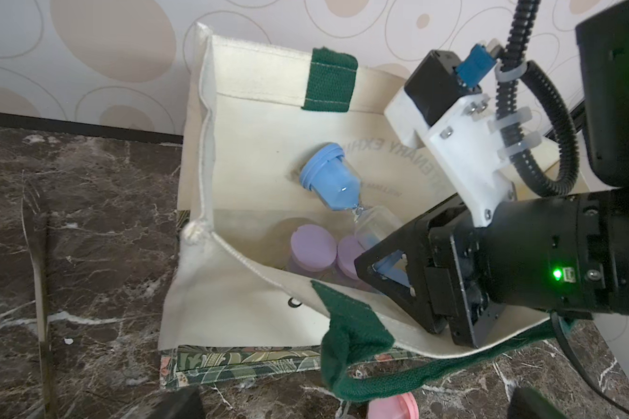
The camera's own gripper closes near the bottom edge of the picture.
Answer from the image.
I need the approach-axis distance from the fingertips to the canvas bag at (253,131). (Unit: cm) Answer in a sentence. In the pointing direction, the distance still to close between the jaws and the canvas bag at (253,131) is 16.0 cm.
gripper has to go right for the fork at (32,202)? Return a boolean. false
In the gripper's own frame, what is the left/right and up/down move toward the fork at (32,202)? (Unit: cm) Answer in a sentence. To center the fork at (32,202) on the tool axis, the gripper moves 30.3 cm to the left and 2.8 cm down.
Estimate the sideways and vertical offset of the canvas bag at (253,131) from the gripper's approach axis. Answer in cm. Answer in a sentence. The sideways and vertical offset from the gripper's axis to the canvas bag at (253,131) is 7.0 cm to the left and 4.4 cm up.
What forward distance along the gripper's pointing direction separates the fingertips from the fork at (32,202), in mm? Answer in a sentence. The fingertips would draw level with the fork at (32,202) after a forward move of 214 mm.
